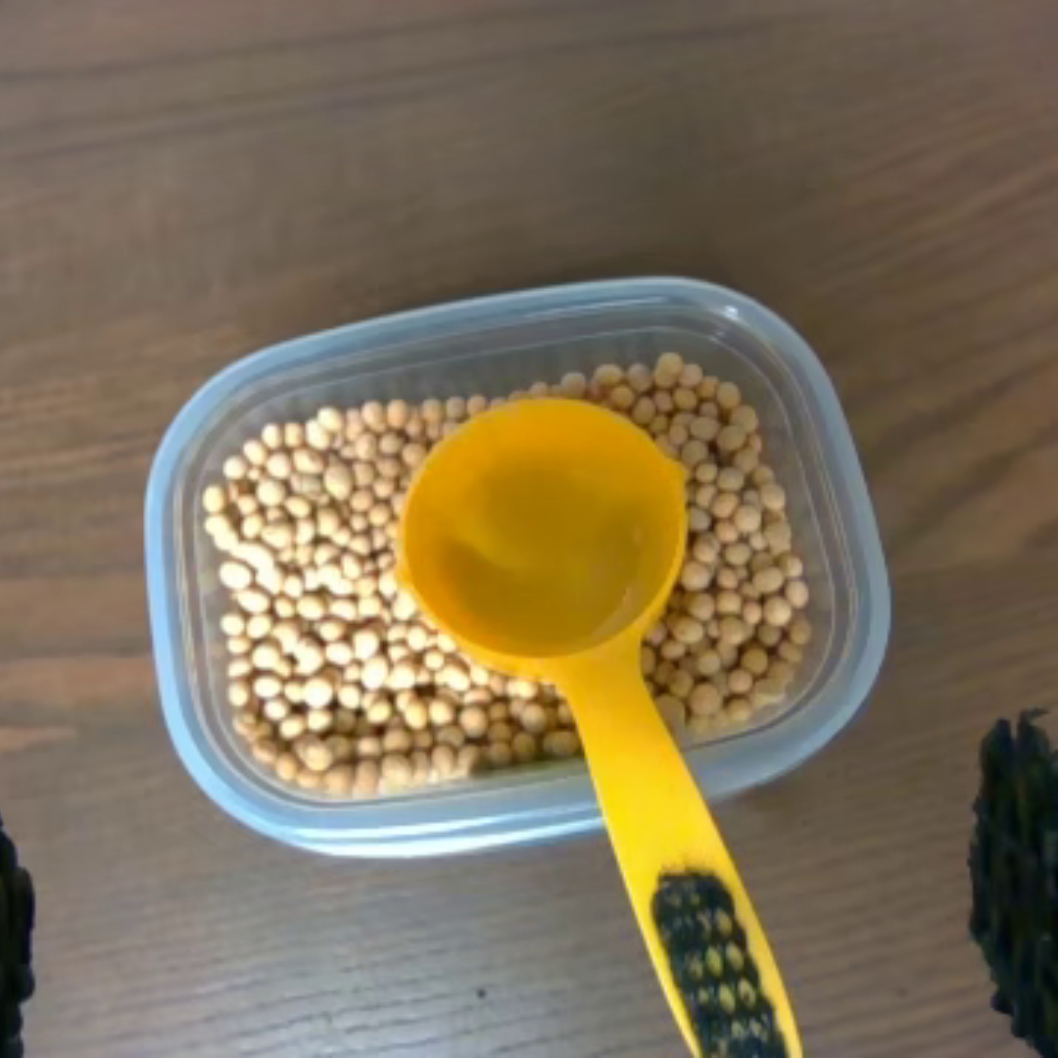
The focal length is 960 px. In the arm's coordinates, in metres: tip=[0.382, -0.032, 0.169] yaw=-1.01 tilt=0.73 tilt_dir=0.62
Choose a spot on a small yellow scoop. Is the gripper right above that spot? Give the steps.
Small yellow scoop: pixel (542, 545)
Going straight down, the gripper lands at: (491, 842)
Error right in the picture ≈ 0.012 m
Error up in the picture ≈ 0.070 m
Picture right, in the arm's axes = (cos(yaw), sin(yaw)) = (cos(-1.01), sin(-1.01)) = (0.532, -0.847)
Picture up, in the arm's axes = (-sin(yaw), cos(yaw)) = (0.847, 0.532)
Move = error right × picture right + error up × picture up = 0.012 × (0.532, -0.847) + 0.070 × (0.847, 0.532) = (0.066, 0.027) m
Goal = tip + move = (0.382, -0.032) + (0.066, 0.027) = (0.448, -0.005) m
Length of the move = √(0.066² + 0.027²) = 0.071 m
Lined up (within 0.02 m)? 0.071 ≥ 0.02, so no
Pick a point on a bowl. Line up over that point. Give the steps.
Bowl: pixel (489, 342)
Going straight down, the gripper lands at: (491, 842)
Error right in the picture ≈ -0.001 m
Error up in the picture ≈ 0.114 m
Picture right, in the arm's axes = (cos(yaw), sin(yaw)) = (cos(-1.01), sin(-1.01)) = (0.532, -0.847)
Picture up, in the arm's axes = (-sin(yaw), cos(yaw)) = (0.847, 0.532)
Move = error right × picture right + error up × picture up = -0.001 × (0.532, -0.847) + 0.114 × (0.847, 0.532) = (0.096, 0.061) m
Goal = tip + move = (0.382, -0.032) + (0.096, 0.061) = (0.478, 0.029) m
Length of the move = √(0.096² + 0.061²) = 0.114 m
Lined up already (within 0.02 m)? 0.114 ≥ 0.02, so no
